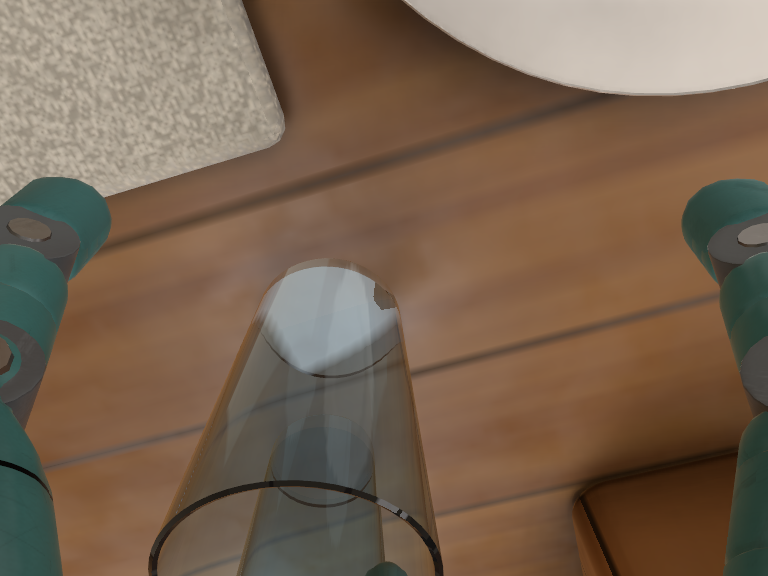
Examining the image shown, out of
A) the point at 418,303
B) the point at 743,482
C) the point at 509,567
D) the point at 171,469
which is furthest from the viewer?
the point at 509,567

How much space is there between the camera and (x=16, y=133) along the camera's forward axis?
0.172m

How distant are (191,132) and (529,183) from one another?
0.125 metres

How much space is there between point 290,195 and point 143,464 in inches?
6.63

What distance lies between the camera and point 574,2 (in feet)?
0.517

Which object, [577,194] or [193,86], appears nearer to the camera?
[193,86]

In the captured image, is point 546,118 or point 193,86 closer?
point 193,86

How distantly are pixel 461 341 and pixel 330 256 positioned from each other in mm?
72

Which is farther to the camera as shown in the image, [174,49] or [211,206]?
[211,206]

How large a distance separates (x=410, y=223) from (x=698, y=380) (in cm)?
16.5

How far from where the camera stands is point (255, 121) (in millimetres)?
173

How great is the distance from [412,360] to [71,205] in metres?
0.166

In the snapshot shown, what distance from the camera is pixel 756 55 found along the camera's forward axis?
0.540 ft

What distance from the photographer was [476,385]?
0.825 ft

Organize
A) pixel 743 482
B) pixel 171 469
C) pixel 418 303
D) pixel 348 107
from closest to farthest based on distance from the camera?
pixel 743 482 < pixel 348 107 < pixel 418 303 < pixel 171 469

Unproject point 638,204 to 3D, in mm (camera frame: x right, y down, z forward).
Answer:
(102, -33, 210)

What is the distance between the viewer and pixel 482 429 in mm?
265

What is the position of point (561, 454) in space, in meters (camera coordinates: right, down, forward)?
(0.093, 0.088, 0.275)

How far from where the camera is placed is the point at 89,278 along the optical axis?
8.60 inches

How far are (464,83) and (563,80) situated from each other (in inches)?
1.40

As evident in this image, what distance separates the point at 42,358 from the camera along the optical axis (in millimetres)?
72

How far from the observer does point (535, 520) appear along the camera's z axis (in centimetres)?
30.0

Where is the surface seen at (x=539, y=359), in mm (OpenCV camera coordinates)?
(73, 34, 245)
